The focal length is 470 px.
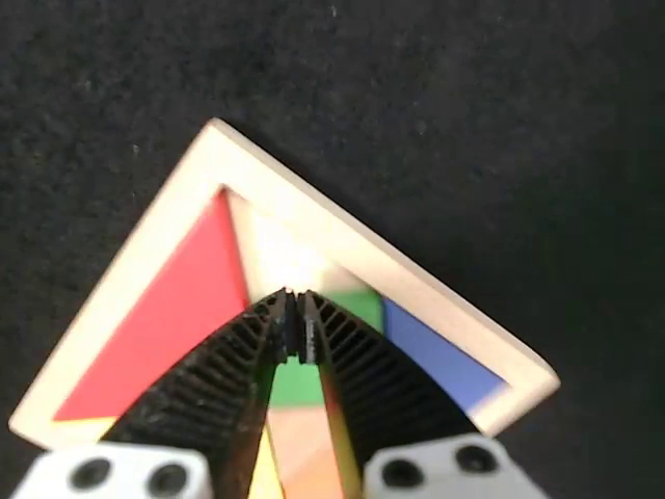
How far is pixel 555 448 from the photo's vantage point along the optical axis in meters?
0.163

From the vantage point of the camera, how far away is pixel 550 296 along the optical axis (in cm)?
14.0

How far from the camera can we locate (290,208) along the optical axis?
121 mm

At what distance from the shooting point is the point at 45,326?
0.142m

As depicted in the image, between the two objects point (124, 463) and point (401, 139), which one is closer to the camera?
point (124, 463)

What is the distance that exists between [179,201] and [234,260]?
0.022m

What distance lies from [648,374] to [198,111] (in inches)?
6.25

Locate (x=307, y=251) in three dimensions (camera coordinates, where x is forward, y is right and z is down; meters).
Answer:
(0.132, -0.005, 0.003)

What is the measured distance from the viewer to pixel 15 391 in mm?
151

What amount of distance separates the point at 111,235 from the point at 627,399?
169mm

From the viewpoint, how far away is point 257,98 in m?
0.117

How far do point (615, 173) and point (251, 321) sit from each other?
0.337ft

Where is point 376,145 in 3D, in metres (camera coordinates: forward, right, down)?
(0.122, 0.013, -0.025)

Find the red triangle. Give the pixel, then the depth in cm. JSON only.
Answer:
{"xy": [173, 332], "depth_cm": 13.6}

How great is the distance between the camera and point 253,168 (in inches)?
4.59

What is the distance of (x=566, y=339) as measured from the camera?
146 mm

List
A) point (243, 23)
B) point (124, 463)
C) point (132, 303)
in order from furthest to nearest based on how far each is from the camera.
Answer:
point (132, 303), point (243, 23), point (124, 463)

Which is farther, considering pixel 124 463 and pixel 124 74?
pixel 124 74
